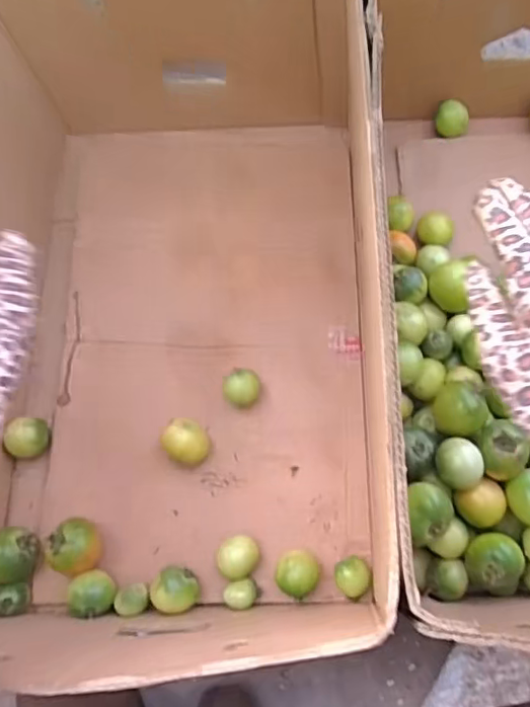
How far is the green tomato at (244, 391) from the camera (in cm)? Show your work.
Endpoints: (242, 367), (242, 409)
Physical size ≈ 3.9 cm
Size in pixels = 409 - 367 = 42 px
Focal length ≈ 590 px
Depth = focal length × physical size / size in pixels = 590 × 3.9 / 42 = 54.8 cm
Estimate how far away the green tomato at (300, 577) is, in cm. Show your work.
Endpoints: (299, 549), (299, 600)
Physical size ≈ 4.3 cm
Size in pixels = 600 - 549 = 51 px
Depth = focal length × physical size / size in pixels = 590 × 4.3 / 51 = 49.7 cm
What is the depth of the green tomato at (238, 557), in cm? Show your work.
Endpoints: (238, 534), (238, 580)
Physical size ≈ 3.9 cm
Size in pixels = 580 - 534 = 46 px
Depth = focal length × physical size / size in pixels = 590 × 3.9 / 46 = 50.0 cm
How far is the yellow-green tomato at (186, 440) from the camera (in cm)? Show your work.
Endpoints: (159, 442), (212, 442)
Physical size ≈ 4.8 cm
Size in pixels = 212 - 159 = 53 px
Depth = focal length × physical size / size in pixels = 590 × 4.8 / 53 = 53.4 cm
